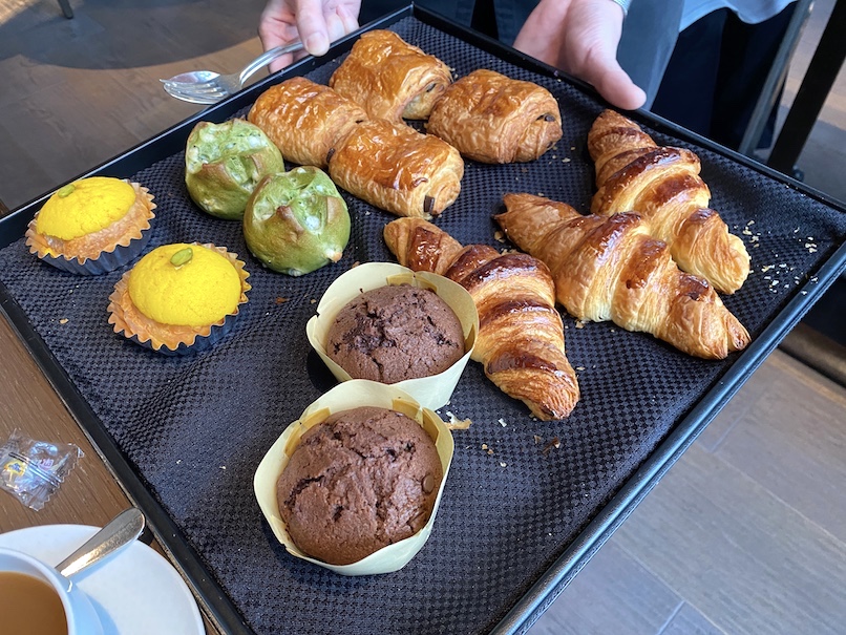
Measured along its longest side, the baked croissant located at (622,276) is about five inches.
A grasp on the paper muffin liner located at (320,415) requires a jaw opening of about three inches.
The span of the yellow lemon tart located at (180,297) from edge to edge is three inches.
The range from the camera to the chocolate muffin located at (358,484) is fifteen inches.
The chocolate muffin located at (358,484) measures three inches across.
